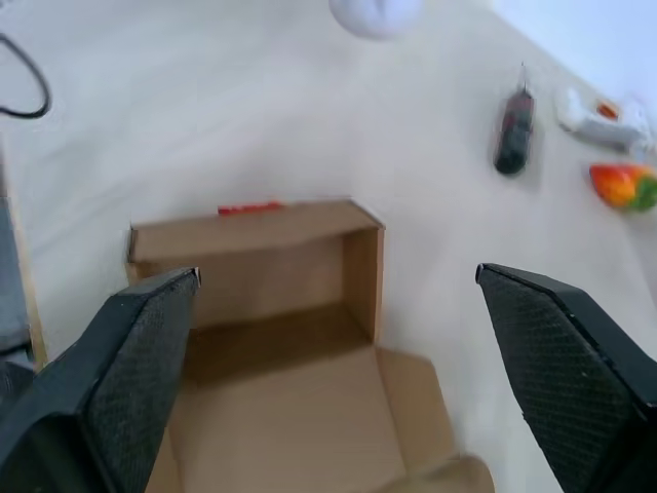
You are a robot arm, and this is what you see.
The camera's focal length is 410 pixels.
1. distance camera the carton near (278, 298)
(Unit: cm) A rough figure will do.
31 cm
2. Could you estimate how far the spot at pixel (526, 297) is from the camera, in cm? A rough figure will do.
8 cm
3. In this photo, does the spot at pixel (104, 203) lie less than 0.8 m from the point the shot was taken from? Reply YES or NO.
YES
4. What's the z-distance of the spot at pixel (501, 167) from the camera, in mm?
464 mm
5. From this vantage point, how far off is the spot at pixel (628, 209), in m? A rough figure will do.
0.47 m
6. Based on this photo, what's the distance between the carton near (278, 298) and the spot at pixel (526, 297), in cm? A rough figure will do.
25 cm
